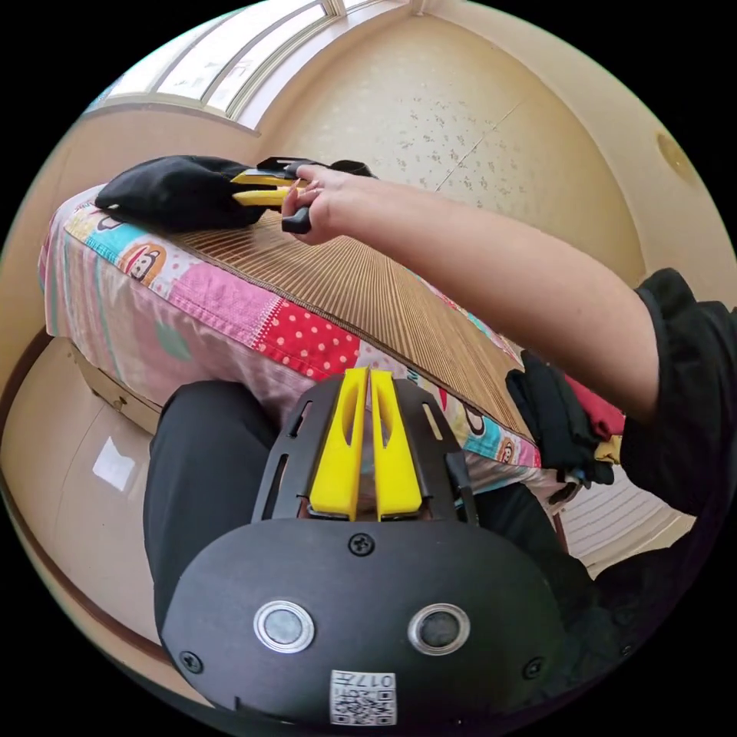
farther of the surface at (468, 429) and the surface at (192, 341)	surface at (468, 429)
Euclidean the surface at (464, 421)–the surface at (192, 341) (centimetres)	57.4
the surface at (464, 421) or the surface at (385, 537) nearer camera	surface at (385, 537)
